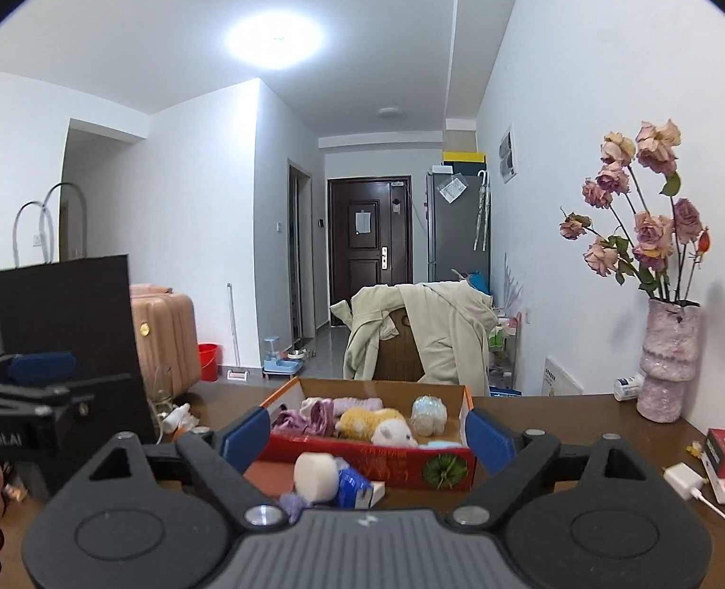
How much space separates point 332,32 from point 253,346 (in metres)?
2.60

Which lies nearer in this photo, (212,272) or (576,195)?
(576,195)

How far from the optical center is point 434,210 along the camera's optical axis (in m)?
2.99

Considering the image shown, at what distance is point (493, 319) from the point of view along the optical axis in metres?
1.13

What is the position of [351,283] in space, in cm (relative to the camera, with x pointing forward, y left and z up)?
(488.8, 15.7, 15.4)

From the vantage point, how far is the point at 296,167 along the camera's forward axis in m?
3.69

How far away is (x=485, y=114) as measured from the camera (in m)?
2.74

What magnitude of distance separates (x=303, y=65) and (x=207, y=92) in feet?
3.23

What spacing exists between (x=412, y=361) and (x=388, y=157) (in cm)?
400.7

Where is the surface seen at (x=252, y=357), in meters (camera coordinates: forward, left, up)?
(2.929, 0.952, -0.531)

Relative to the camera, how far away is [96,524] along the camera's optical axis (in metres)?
0.04

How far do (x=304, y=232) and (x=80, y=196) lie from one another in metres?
2.91

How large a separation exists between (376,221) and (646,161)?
4486 millimetres

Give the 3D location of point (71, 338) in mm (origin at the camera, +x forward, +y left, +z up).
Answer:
(351, 390, -47)

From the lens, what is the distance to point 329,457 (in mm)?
373

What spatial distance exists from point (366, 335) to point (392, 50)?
2360 millimetres

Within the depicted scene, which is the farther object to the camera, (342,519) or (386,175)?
(386,175)

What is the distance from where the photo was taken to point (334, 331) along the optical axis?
464.4 cm

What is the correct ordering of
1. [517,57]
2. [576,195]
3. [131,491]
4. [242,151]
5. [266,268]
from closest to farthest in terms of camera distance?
[131,491] → [576,195] → [517,57] → [242,151] → [266,268]

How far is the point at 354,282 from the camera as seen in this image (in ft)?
16.00

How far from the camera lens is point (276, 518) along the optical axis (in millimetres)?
52

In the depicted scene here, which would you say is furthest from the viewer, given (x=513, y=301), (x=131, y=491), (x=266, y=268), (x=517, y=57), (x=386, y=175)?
(x=386, y=175)

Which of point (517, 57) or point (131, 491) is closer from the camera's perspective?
point (131, 491)
